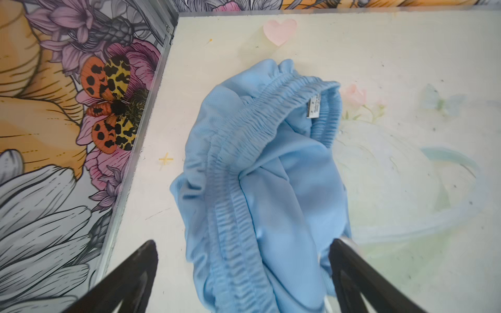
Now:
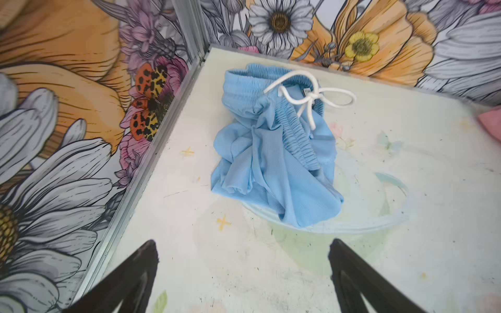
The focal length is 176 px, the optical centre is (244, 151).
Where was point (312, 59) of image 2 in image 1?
[312, 1]
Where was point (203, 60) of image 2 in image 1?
[172, 37]
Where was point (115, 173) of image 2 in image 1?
[90, 197]
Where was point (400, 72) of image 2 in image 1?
out of view
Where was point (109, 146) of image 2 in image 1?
[70, 171]
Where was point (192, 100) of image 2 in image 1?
[163, 92]
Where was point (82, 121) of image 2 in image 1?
[11, 152]
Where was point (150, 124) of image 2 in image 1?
[123, 131]
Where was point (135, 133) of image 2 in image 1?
[104, 147]
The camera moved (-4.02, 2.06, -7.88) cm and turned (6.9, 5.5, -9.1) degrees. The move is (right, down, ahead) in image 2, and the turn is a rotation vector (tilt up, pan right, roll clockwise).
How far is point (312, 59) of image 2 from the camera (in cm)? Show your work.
Same point in image 1: (312, 1)
Lens distortion: small, but non-square pixels can throw off triangulation
Estimated depth ≈ 40.2 cm
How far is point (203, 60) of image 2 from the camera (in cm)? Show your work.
Same point in image 1: (172, 37)
Lens distortion: small, but non-square pixels can throw off triangulation
Estimated depth ≈ 43.7 cm
